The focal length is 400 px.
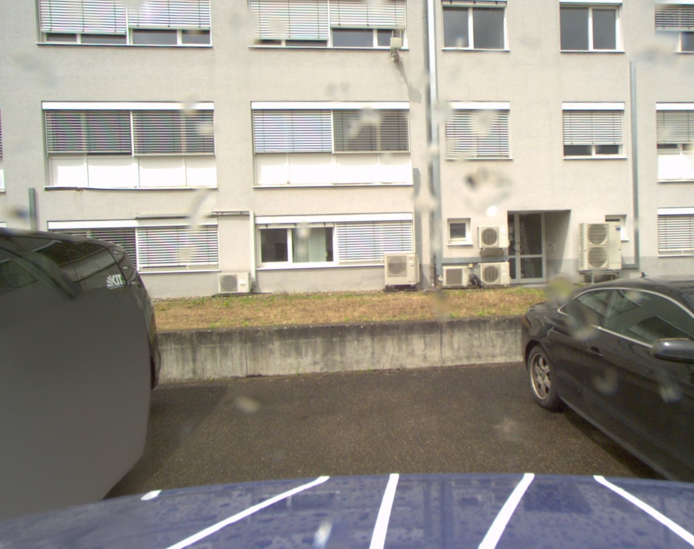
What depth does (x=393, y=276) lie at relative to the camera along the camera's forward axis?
1053cm

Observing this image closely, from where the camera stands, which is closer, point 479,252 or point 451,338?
point 451,338

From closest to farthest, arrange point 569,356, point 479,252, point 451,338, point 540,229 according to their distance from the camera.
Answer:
point 569,356, point 451,338, point 479,252, point 540,229

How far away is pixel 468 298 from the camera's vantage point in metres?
9.47

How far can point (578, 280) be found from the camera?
10.7m

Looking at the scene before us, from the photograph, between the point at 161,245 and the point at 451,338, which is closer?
the point at 451,338

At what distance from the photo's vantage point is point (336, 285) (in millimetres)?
10983

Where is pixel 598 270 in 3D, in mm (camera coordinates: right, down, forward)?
(6894, -109, 10141)

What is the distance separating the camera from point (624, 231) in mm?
10756

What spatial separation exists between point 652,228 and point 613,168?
2.08 m

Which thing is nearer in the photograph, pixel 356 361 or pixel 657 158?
pixel 356 361

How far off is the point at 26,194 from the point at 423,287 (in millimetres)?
10397

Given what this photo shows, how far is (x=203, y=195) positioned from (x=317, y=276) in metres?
3.66

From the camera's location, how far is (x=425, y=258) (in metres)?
10.9

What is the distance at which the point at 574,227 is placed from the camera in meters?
10.7

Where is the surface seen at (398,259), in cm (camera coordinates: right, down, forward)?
(140, -38, 1049)

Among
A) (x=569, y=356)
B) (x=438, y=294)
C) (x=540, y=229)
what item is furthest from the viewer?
(x=540, y=229)

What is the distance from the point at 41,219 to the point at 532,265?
14545mm

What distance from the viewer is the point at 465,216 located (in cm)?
1082

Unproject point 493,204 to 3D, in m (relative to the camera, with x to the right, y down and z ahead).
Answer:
(4.13, -1.96, 10.74)

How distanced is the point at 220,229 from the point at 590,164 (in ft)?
34.3

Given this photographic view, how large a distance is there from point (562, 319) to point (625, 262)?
30.0 ft

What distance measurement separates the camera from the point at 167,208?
1116cm
